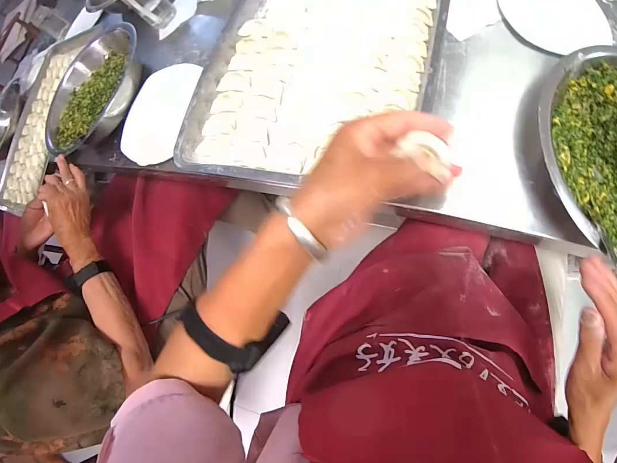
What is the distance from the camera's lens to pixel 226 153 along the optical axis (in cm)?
48.1

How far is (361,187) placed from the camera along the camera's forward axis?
236 mm

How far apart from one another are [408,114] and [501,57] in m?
1.78

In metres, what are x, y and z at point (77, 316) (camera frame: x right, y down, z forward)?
(-0.345, 0.111, 0.436)

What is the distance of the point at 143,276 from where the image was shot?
558 millimetres

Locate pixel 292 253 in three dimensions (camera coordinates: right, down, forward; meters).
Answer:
(-0.011, 0.016, 0.256)

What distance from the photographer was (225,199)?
2.364ft

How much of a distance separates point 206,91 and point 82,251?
12.00 inches

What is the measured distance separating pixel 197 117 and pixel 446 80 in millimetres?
354

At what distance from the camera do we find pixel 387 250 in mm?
484

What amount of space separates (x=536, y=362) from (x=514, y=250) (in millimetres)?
175

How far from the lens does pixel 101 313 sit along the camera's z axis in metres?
0.45

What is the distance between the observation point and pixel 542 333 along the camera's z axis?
39.0 centimetres

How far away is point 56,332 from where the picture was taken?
38.6cm

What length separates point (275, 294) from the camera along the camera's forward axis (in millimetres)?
273

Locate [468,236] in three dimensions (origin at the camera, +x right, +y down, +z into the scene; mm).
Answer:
(237, 5, 496)
